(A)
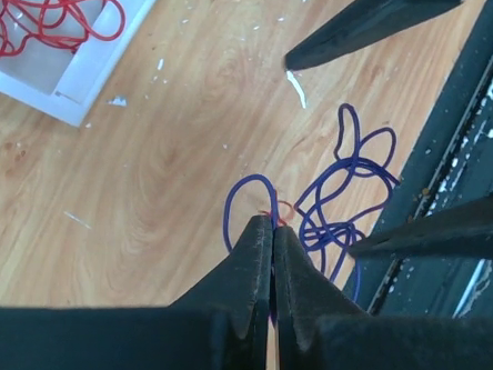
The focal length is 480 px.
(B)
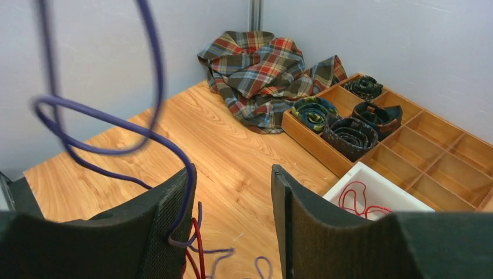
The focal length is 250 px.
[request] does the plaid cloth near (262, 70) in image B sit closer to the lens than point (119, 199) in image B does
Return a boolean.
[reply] False
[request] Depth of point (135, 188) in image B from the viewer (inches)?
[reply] I'd estimate 18.2 inches.
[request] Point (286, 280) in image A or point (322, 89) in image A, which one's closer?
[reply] I'd say point (286, 280) in image A.
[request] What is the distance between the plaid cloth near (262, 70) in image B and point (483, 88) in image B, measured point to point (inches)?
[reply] Best guess: 17.6 inches.
